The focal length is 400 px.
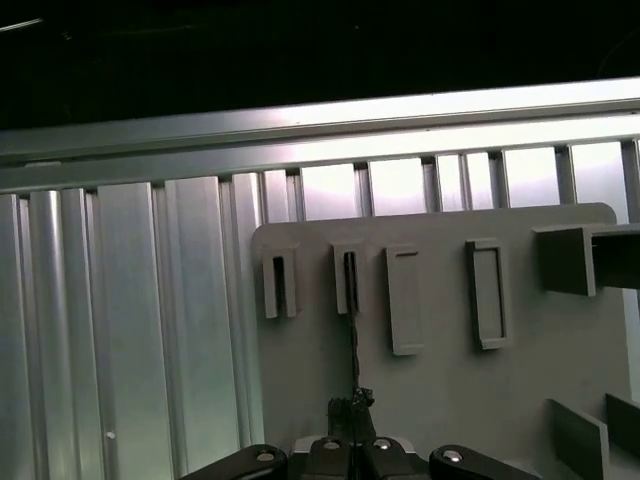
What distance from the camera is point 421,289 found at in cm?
22.2

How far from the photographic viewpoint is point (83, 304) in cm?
22.6

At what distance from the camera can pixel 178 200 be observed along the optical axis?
22.8cm

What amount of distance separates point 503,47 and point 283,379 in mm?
1025

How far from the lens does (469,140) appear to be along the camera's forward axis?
23.0 cm

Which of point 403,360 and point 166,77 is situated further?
point 166,77

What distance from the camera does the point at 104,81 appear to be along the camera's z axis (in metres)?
0.938

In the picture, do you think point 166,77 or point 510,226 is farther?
point 166,77

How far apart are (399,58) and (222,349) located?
0.912m

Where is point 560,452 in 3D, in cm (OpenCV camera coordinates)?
(13.1, 11.2, 21.2)

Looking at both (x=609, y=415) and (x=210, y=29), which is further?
(x=210, y=29)

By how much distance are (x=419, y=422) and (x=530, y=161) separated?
0.164m

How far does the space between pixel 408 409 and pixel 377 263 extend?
0.276 feet

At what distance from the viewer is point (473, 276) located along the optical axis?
0.216 meters

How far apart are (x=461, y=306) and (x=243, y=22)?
0.951 metres

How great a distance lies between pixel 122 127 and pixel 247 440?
0.636ft

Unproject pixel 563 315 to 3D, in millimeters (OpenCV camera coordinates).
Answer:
(139, 40, 223)

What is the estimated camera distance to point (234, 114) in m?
0.228

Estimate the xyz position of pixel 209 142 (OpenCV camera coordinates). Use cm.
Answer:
(-6.4, -6.1, 23.3)

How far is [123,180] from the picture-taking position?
8.97 inches

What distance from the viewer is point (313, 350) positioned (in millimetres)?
222
